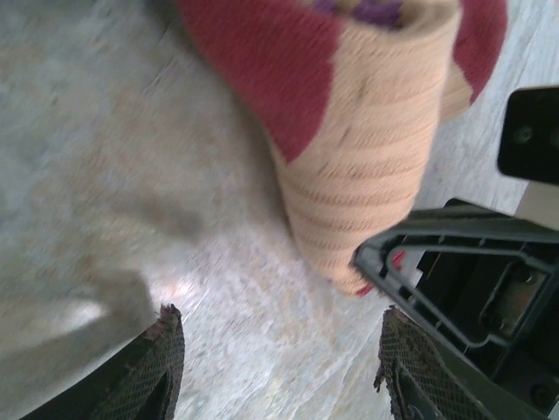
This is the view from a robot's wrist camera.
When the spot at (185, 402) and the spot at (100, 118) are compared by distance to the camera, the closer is the spot at (100, 118).
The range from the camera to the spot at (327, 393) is 18.2 cm.
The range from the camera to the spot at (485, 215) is 14.9 cm.
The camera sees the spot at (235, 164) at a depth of 10.8 cm.
